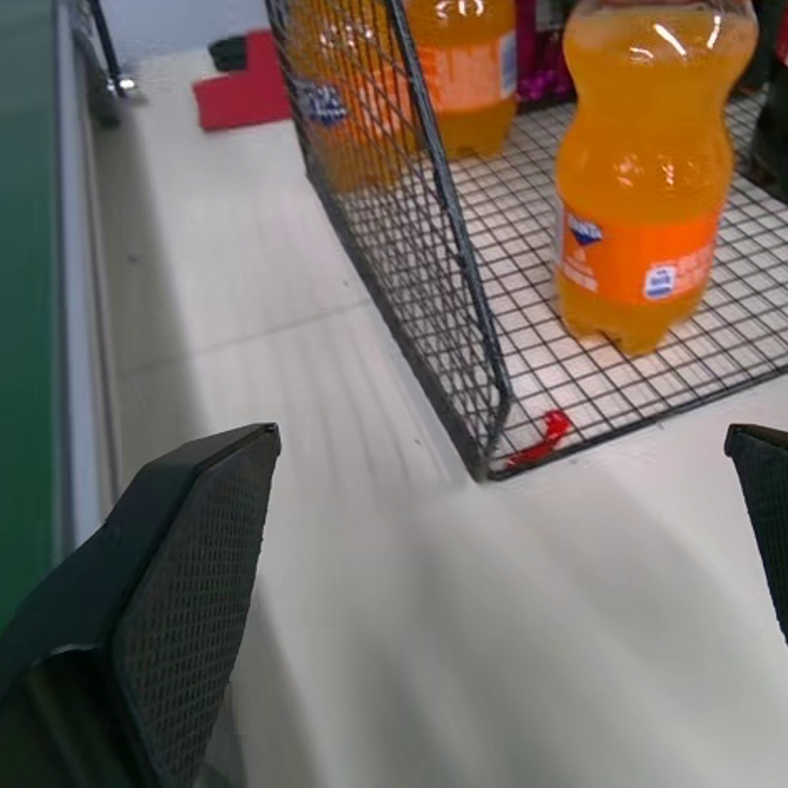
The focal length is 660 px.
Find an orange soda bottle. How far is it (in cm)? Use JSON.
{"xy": [655, 54], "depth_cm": 19.8}
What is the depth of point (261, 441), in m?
0.097
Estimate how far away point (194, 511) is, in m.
0.073
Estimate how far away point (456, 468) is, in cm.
24.2
